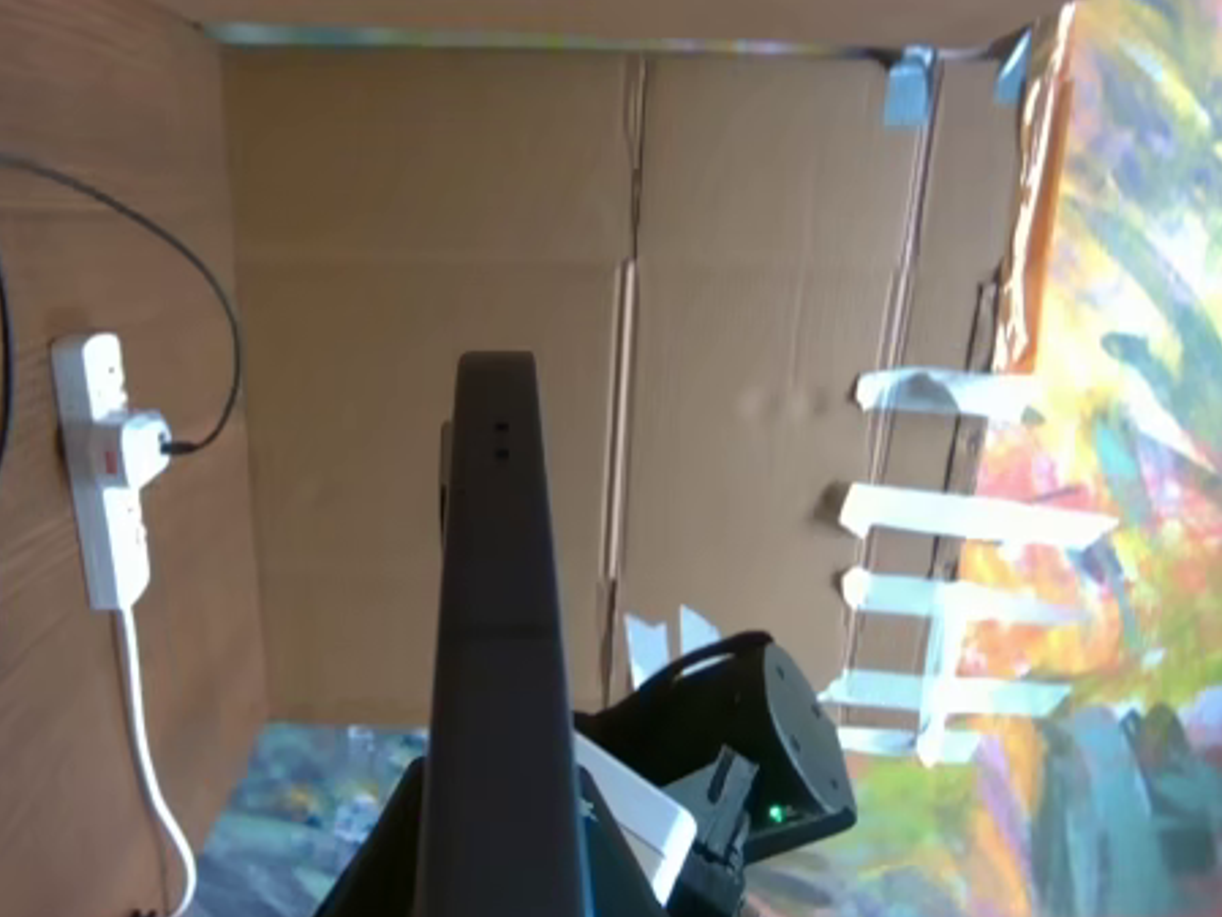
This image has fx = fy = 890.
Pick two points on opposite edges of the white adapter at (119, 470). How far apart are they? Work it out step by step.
Physical size ≈ 20.9 cm
Edge pixels: (101, 332), (136, 599)
Apparent size = √((136 - 101)² + (599 - 332)²) = 269 px
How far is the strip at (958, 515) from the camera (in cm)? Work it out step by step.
Physical size ≈ 34.6 cm
Edge pixels: (842, 509), (1116, 524)
Apparent size = √((1116 - 842)² + (524 - 509)²) = 274 px
Depth = focal length × physical size / apparent size = 890 × 34.6 / 274 = 112.4 cm
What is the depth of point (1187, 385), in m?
1.026
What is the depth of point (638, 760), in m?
0.290
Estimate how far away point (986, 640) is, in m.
1.122
